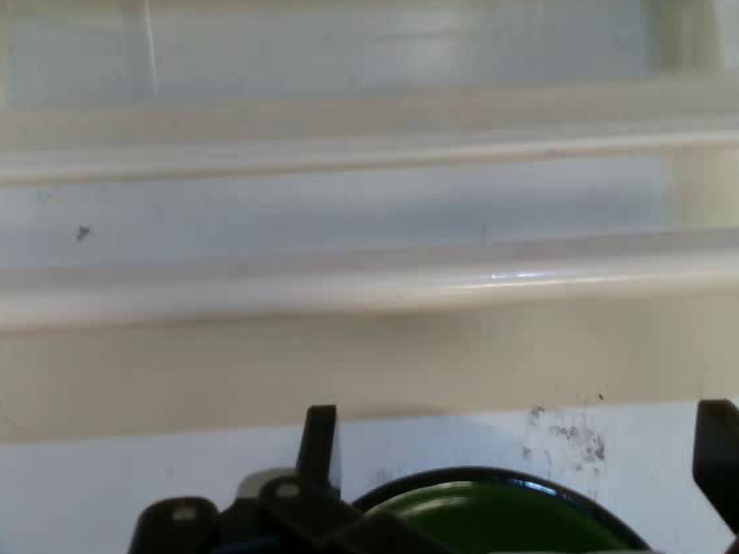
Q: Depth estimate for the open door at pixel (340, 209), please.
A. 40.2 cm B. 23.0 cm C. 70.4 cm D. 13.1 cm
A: A
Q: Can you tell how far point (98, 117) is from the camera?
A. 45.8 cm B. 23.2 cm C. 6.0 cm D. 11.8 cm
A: B
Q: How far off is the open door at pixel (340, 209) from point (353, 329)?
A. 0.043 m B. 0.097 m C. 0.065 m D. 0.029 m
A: C
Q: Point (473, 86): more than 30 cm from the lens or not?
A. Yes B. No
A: A
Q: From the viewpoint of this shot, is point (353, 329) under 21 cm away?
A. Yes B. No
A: B
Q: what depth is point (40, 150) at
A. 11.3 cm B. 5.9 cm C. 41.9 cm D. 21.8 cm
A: D
